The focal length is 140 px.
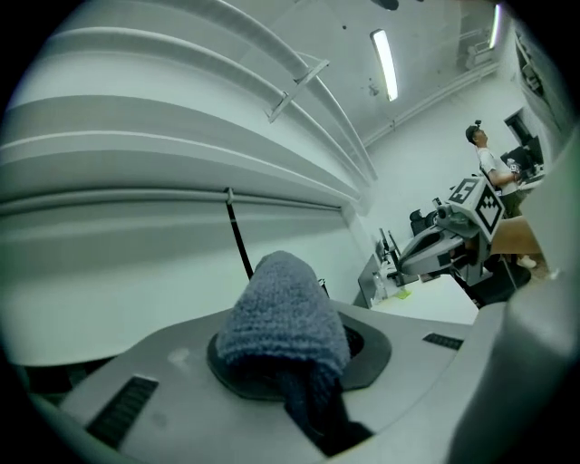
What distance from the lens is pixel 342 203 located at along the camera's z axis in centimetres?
191.3

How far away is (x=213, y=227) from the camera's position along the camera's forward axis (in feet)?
2.016

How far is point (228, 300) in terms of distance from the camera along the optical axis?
1.679 ft

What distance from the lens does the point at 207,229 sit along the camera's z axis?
23.01 inches

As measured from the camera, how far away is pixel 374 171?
179.6 centimetres

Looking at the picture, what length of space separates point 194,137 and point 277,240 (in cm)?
74.3

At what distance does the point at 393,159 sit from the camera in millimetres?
2175

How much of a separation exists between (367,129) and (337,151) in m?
2.057

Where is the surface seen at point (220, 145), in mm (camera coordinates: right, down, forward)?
(-380, -460, 625)

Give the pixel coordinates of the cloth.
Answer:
(283, 312)

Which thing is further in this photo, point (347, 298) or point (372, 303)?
point (347, 298)

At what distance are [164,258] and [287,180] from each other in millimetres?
803

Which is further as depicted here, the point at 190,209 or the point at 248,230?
the point at 248,230

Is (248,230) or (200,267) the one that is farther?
(248,230)

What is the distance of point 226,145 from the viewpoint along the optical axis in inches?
25.26

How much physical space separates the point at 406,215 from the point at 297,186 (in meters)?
2.378

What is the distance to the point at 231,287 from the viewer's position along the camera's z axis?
548 millimetres

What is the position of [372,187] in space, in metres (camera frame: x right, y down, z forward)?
(1.672, -0.893, 2.526)
